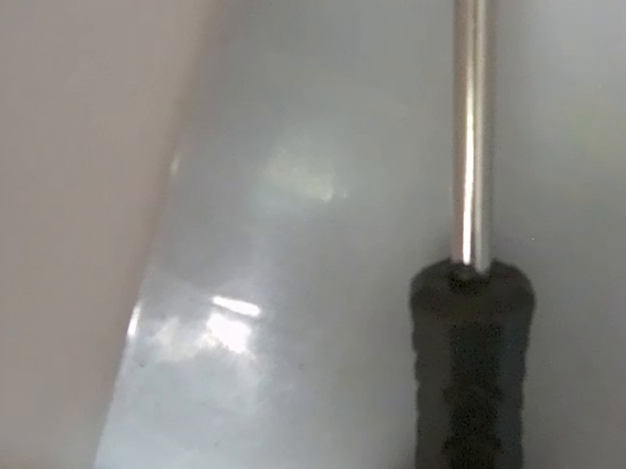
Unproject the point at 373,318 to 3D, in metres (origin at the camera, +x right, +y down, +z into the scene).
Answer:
(0.009, 0.011, 0.091)

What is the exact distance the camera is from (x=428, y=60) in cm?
7.8

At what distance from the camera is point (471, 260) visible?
8.2 cm

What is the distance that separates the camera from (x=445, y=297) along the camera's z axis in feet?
0.272

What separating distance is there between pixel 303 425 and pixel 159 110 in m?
0.046

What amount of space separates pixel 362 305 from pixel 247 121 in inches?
1.10

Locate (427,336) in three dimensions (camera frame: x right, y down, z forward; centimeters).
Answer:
(1.6, 1.3, 8.4)

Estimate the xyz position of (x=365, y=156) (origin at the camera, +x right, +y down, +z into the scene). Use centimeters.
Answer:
(0.7, -1.0, 8.4)

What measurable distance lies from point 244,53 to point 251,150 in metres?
0.012

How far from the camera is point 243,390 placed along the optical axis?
0.098 m

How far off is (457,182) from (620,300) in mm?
29

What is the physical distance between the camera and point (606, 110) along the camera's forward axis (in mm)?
75

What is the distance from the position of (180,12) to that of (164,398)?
0.051 meters

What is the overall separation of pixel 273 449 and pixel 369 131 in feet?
0.155

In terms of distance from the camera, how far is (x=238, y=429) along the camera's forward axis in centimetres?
10.0

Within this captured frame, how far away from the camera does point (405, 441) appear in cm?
9.6

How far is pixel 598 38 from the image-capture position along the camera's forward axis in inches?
2.87

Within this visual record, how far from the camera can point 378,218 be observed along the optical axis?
3.39 inches
